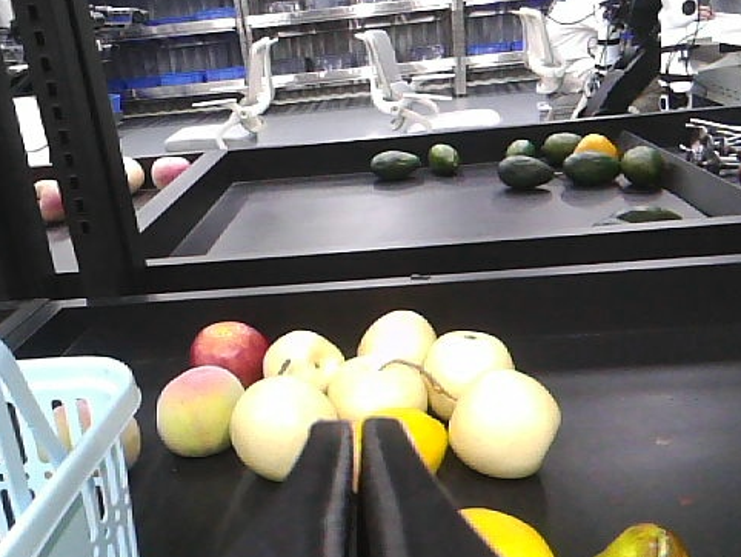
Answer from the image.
Operator: Left or right of the claw is the basket at (x=0, y=554)?
Robot: Left.
